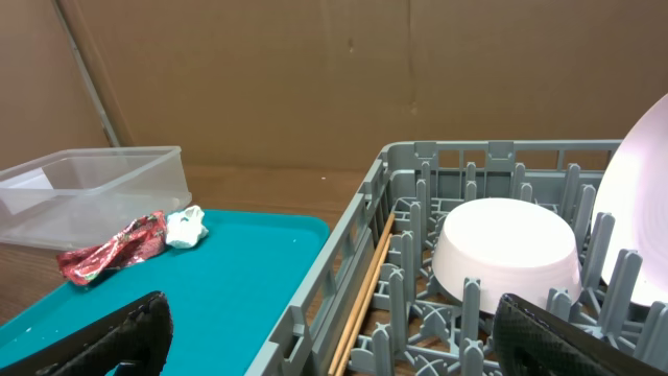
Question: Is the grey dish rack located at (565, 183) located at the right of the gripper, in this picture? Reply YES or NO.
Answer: YES

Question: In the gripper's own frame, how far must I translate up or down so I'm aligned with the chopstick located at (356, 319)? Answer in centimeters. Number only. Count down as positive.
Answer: 15.5

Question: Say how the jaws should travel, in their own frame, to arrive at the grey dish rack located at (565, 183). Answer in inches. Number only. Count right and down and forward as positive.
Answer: [11.2, 3.8, 12.0]

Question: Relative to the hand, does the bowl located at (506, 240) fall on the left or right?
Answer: right

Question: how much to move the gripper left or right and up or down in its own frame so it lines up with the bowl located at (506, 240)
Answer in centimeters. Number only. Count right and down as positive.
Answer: [13.4, 7.4]

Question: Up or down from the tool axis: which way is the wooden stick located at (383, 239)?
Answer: down

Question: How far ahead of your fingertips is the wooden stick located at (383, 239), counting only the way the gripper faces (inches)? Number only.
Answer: 10.4

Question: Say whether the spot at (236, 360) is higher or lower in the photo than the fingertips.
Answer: lower

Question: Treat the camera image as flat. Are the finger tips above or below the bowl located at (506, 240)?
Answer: below

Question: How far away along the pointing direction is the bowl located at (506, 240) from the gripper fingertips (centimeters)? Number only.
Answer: 14.8

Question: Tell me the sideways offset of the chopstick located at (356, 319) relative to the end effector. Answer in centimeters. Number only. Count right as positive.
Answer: 2.1

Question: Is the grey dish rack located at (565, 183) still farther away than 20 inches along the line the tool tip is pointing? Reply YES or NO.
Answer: NO

